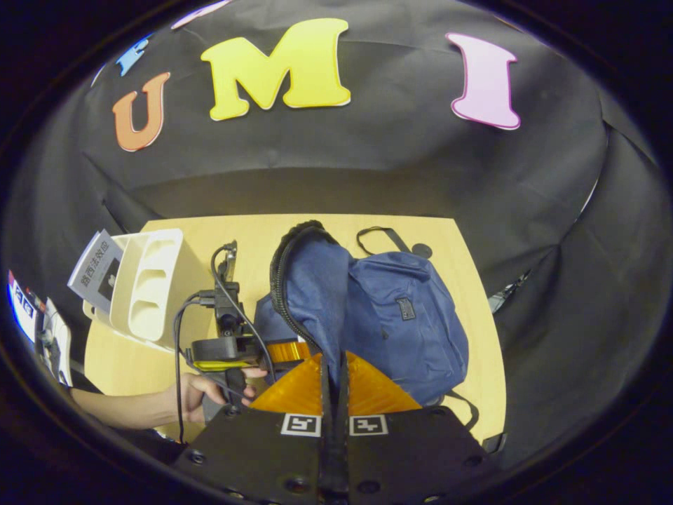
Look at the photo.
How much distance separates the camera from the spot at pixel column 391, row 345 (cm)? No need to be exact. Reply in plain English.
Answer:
The image puts the spot at pixel column 391, row 345 at a depth of 33 cm.
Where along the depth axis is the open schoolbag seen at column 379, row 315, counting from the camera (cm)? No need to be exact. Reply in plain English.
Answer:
From the look of it, the open schoolbag seen at column 379, row 315 is 37 cm from the camera.
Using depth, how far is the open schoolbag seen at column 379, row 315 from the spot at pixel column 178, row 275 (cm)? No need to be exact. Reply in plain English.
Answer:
Between the open schoolbag seen at column 379, row 315 and the spot at pixel column 178, row 275, the distance is 35 cm.
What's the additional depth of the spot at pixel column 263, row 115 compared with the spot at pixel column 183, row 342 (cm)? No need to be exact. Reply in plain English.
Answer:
From the camera, the spot at pixel column 263, row 115 is more distant than the spot at pixel column 183, row 342 by 10 cm.
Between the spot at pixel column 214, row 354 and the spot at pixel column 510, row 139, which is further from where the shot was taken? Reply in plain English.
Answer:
Of the spot at pixel column 510, row 139 and the spot at pixel column 214, row 354, the one with the larger depth is the spot at pixel column 510, row 139.
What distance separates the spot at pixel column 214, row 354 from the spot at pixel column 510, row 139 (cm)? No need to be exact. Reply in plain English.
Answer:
A string stretched from the spot at pixel column 214, row 354 to the spot at pixel column 510, row 139 would measure 65 cm.
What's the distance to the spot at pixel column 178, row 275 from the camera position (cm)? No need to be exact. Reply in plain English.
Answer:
The spot at pixel column 178, row 275 appears at a camera distance of 31 cm.
